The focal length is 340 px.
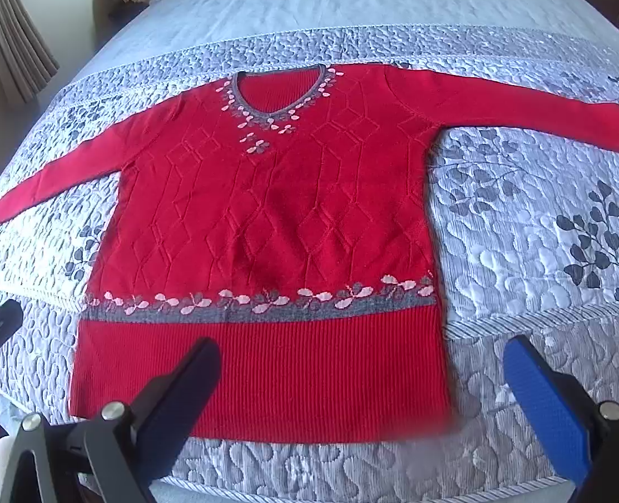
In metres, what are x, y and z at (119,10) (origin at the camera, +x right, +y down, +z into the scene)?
(-1.133, -1.309, 1.333)

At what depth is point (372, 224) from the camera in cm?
34.6

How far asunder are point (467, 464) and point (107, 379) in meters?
0.35

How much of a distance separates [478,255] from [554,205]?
12.1cm

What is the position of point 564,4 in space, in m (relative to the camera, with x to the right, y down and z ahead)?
(0.744, -0.777, 0.617)

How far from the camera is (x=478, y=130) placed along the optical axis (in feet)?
1.31

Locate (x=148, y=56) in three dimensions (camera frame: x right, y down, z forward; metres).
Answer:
(-0.448, -0.501, 0.725)

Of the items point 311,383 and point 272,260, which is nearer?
point 311,383

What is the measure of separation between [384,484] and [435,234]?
0.797 ft

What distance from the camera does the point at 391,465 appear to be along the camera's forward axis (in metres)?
0.23

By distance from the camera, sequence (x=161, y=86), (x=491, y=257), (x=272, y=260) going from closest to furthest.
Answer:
(x=491, y=257) < (x=272, y=260) < (x=161, y=86)

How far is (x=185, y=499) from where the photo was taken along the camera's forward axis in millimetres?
246

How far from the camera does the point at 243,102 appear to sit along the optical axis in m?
0.53

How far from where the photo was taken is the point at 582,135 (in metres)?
0.35

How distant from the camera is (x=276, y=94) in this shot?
20.81 inches

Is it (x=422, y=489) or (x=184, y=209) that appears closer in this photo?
(x=422, y=489)

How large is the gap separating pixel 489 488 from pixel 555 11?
42.91 inches

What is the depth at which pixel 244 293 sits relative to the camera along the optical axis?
0.33m

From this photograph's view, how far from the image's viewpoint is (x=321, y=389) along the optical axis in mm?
271

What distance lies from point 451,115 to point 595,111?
9.93 inches

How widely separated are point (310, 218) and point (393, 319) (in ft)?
0.47

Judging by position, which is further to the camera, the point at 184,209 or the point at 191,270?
the point at 184,209

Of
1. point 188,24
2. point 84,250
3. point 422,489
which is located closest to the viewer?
point 422,489
